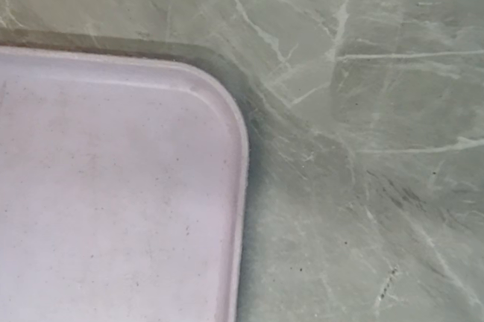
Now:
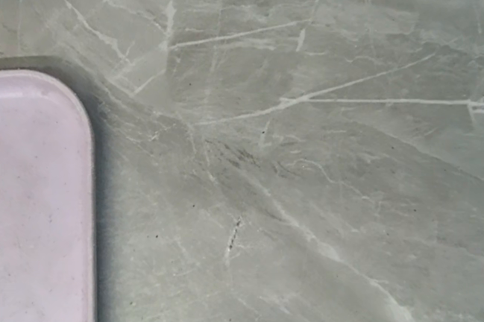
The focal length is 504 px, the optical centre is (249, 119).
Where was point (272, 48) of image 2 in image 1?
[455, 76]
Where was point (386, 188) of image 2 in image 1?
out of view
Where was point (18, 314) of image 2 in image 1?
out of view
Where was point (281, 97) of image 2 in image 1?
[460, 135]
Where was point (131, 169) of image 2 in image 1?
[280, 190]
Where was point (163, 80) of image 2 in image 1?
[326, 94]
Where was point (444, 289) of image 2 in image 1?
out of view
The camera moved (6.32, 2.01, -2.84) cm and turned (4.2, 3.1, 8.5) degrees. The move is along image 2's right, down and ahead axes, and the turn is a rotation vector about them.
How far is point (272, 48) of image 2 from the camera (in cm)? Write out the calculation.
Match in image 1: (455, 76)
Lens distortion: small
Corrected for the turn = (455, 76) rotated by (-4.2, -3.1, -8.5) degrees = (417, 86)
Shift in x = 417 - 272 = 145 px
Pixels from centre = 417 - 249 = 168 px
Depth = (focal length * move right - pixels from centre * move ahead) / shift = (504 * 6.32 - 168 * (-2.84)) / 145 = (3185.28 - (-477.12)) / 145 = 3662.4 / 145 = 25.3 cm
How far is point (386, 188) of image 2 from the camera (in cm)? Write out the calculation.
Match in image 1: out of view, so can't triangulate
Depth by eye ~ 23.8 cm
